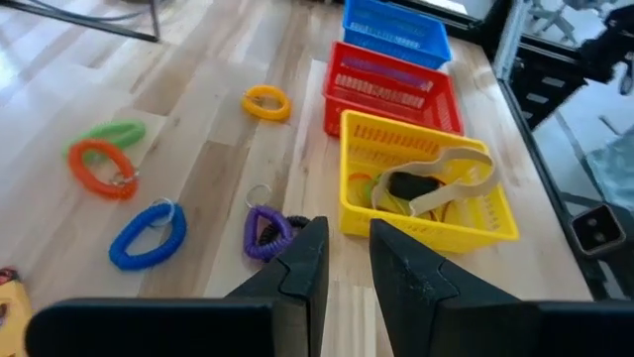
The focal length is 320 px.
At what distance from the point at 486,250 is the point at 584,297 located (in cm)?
10.4

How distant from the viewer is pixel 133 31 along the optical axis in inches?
15.20

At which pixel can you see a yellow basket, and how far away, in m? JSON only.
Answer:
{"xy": [428, 194], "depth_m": 0.310}

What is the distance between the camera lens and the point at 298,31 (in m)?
0.49

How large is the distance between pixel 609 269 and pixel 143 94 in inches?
20.36

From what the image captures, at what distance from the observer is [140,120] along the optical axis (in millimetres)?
311

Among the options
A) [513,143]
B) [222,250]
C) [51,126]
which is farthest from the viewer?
[513,143]

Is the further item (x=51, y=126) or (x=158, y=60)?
(x=158, y=60)

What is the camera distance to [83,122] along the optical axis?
0.964 feet

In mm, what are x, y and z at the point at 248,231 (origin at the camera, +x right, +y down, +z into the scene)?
(-57, 40, 258)

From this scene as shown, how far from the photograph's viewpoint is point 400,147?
32.9cm

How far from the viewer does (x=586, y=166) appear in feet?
6.89

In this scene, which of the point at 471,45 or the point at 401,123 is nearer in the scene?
the point at 401,123

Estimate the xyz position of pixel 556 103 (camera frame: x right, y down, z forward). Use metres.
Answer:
(0.507, -0.166, 0.678)

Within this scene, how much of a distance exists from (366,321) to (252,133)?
0.21 m

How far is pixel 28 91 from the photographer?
29.9 centimetres

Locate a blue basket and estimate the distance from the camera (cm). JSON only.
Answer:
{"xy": [394, 30], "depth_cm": 50.4}

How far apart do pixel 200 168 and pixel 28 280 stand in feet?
0.47

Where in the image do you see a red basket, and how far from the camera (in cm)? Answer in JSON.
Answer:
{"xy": [391, 87], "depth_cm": 40.9}

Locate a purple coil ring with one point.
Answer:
(267, 235)

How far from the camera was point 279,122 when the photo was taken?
0.36 meters
